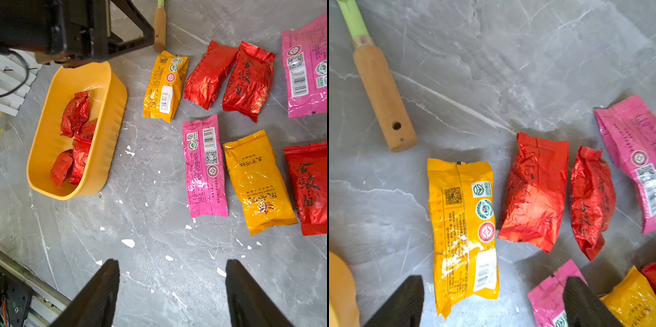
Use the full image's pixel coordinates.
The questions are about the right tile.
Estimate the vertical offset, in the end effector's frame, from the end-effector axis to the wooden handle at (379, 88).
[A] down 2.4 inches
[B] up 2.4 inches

[B]

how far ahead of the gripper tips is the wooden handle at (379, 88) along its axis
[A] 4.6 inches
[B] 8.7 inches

[A]

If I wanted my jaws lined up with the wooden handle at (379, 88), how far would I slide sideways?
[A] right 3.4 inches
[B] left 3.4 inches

[B]

